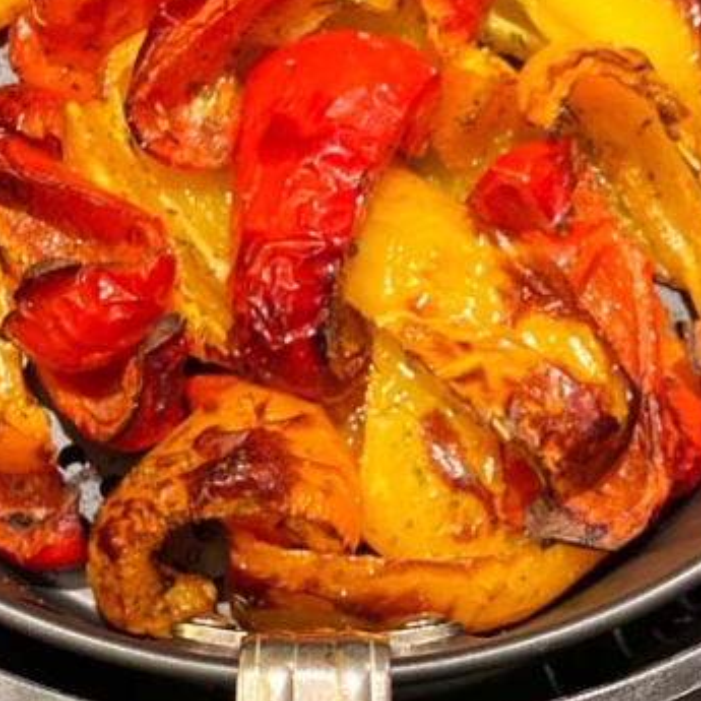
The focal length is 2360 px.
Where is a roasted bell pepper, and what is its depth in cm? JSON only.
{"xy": [624, 322], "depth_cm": 36.9}
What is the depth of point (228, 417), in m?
0.36
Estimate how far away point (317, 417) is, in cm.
36.6
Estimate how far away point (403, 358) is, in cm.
37.4
